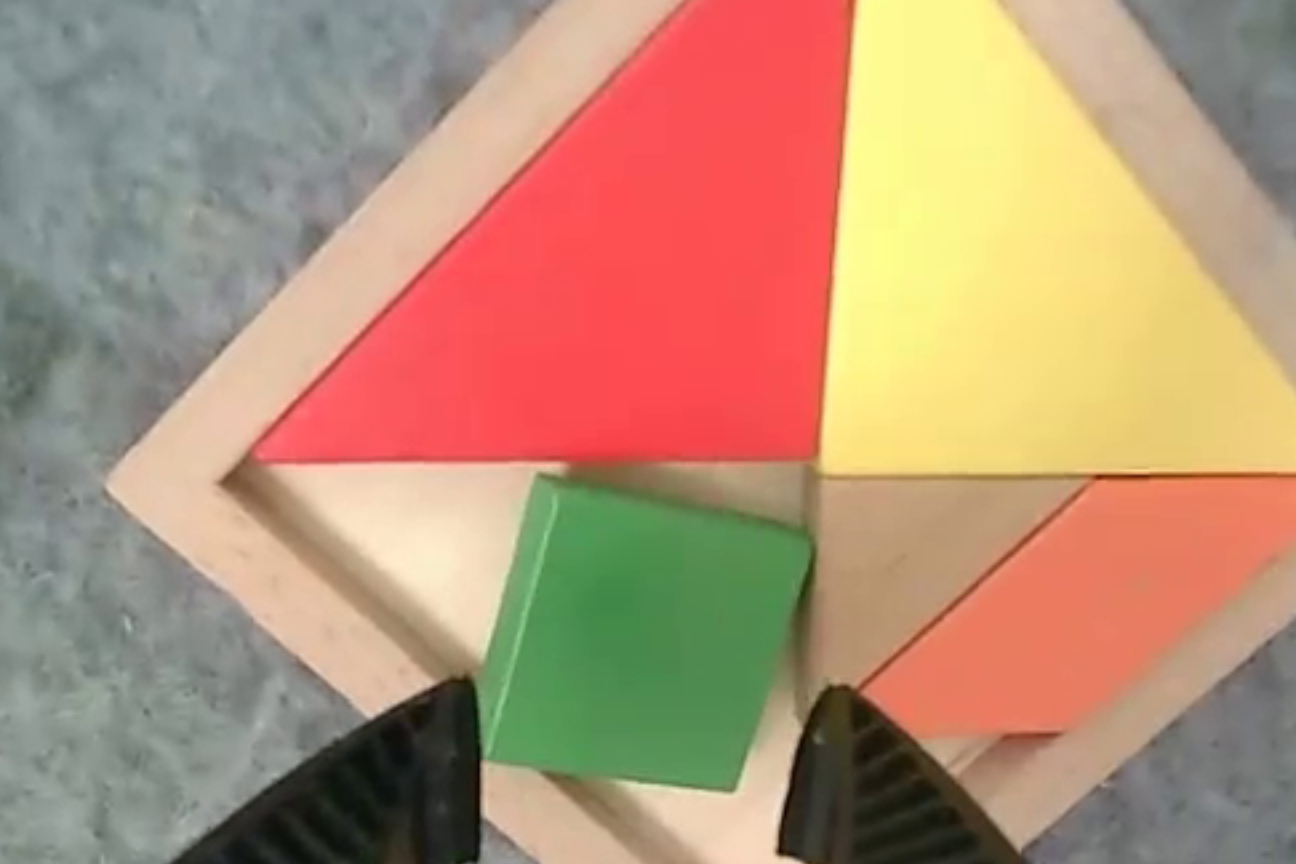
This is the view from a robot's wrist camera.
Question: Please report the distance between the lens and the red triangle seen at <606, 265>.
Answer: roughly 139 mm

Question: how wide the green square is?
Answer: roughly 36 mm

Question: Give me the depth of the yellow triangle seen at <1033, 265>.
Answer: roughly 143 mm

